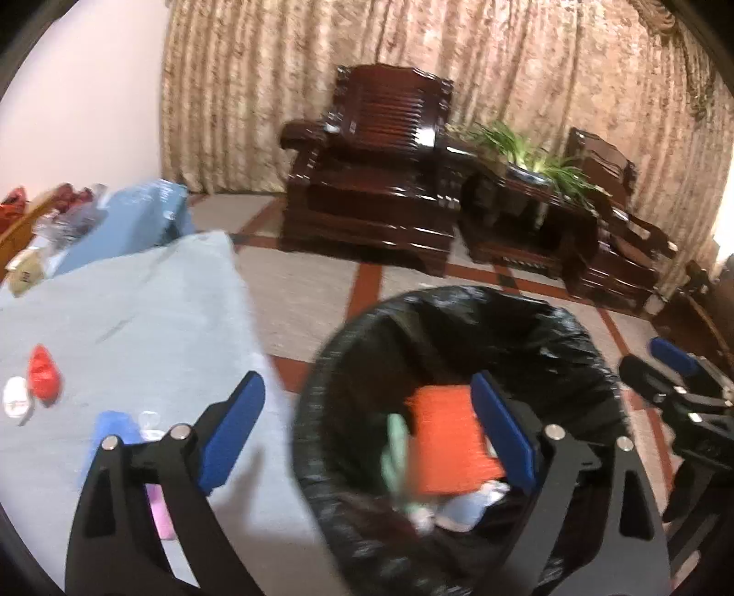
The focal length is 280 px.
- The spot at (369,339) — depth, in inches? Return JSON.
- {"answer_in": 10.8}
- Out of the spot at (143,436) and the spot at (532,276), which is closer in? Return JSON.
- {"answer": "spot at (143,436)"}
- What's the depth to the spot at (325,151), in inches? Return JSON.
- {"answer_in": 49.9}
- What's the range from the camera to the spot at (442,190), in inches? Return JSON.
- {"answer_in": 44.3}
